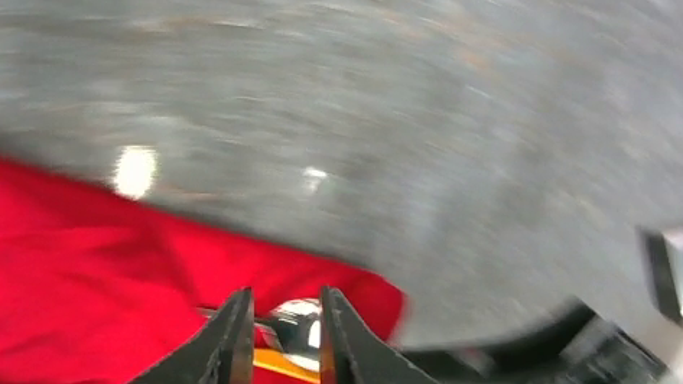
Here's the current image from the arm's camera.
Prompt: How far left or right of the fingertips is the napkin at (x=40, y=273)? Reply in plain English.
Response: The lateral offset of the napkin at (x=40, y=273) from the gripper fingertips is 8.8cm left.

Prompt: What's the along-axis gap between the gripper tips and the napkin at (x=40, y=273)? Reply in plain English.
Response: The fingertips would come level with the napkin at (x=40, y=273) after a forward move of 3.5cm.

